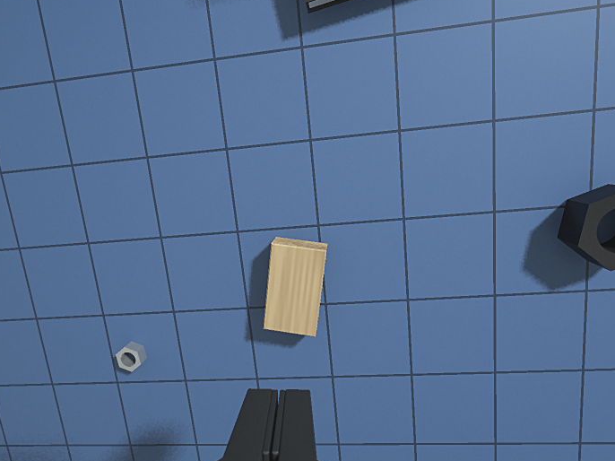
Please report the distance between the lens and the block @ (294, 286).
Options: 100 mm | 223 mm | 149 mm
223 mm
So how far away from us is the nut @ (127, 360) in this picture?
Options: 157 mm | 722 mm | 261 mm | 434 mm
261 mm
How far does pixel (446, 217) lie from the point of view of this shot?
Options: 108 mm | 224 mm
224 mm
